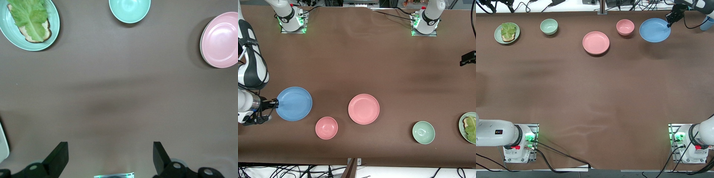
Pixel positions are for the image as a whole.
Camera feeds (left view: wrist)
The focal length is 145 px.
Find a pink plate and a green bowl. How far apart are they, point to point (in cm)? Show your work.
Pink plate: at (220, 40), depth ≈ 55.2 cm
Green bowl: at (129, 9), depth ≈ 50.1 cm
Gap in the image plane ≈ 36.4 cm
Depth gap = 55.2 − 50.1 = 5.1 cm
Total distance = √(gap in the image plane² + depth gap²) = √(36.4² + 5.1²) = 36.8 cm
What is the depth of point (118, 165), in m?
0.678
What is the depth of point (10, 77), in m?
0.545
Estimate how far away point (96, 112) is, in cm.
60.3
